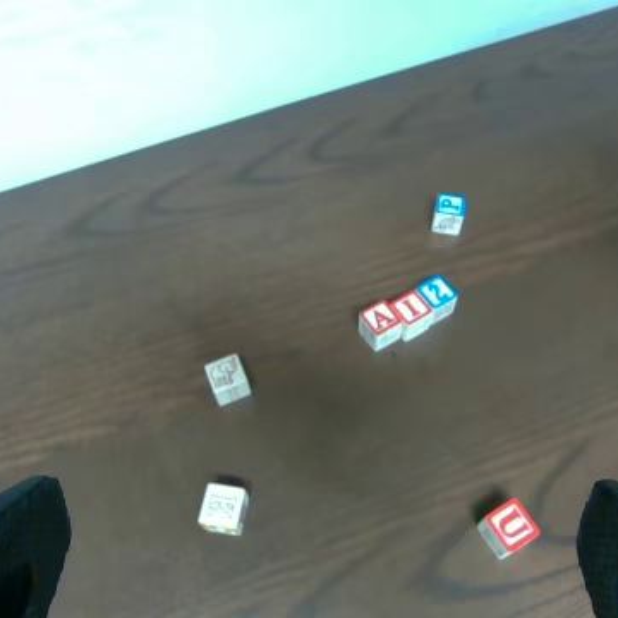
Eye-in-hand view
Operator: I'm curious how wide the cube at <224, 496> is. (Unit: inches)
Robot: About 1.4 inches
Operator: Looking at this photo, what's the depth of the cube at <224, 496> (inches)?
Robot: About 16.9 inches
